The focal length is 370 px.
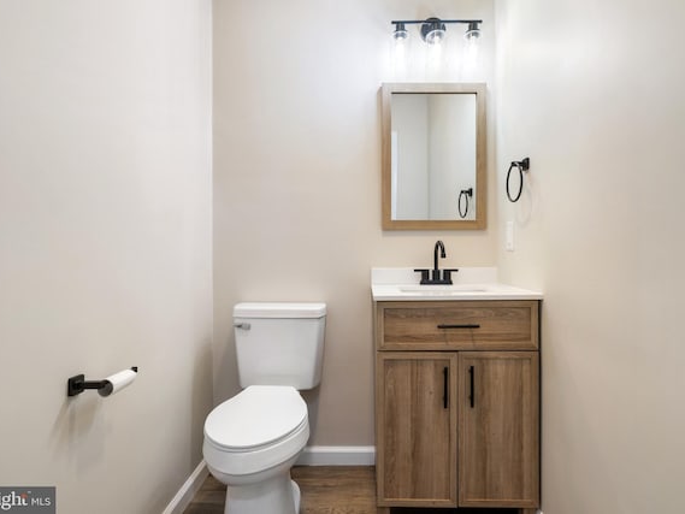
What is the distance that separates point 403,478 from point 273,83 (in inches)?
78.4

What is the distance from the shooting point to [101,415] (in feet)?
3.73

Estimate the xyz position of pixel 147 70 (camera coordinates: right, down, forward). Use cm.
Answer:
(-71, -68, 137)

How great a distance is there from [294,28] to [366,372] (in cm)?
189

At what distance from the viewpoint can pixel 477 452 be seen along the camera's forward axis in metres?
1.43

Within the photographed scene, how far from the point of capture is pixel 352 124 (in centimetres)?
197

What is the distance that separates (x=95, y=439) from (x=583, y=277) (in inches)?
60.9

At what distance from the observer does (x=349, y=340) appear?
198cm

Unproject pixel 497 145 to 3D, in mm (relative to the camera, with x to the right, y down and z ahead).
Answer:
(827, -595, 1909)

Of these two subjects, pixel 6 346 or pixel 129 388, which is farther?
pixel 129 388

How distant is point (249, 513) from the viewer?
1.35 meters

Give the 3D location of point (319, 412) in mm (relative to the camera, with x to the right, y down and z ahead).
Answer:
(-121, 843, 1990)

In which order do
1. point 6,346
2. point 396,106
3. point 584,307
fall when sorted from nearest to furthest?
point 6,346, point 584,307, point 396,106

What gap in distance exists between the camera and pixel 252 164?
6.55 ft

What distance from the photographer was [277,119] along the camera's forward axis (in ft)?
6.51

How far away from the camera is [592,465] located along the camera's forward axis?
41.5 inches

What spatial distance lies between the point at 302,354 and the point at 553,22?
67.2 inches

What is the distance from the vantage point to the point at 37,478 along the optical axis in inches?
35.5

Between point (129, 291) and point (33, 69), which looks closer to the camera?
point (33, 69)

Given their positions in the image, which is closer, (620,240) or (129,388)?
(620,240)

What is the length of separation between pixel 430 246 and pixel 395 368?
0.77 m

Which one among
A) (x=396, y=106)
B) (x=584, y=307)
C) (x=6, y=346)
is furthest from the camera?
(x=396, y=106)

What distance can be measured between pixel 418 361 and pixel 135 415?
1048mm
